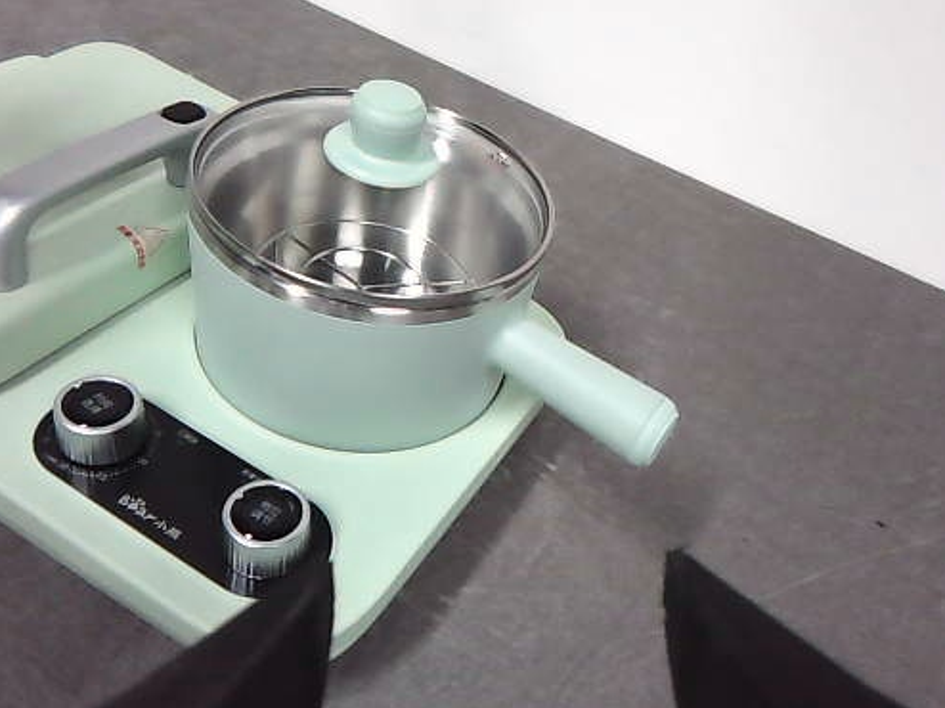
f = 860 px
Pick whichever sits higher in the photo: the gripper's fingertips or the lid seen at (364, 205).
the lid seen at (364, 205)
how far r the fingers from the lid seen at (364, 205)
300 mm
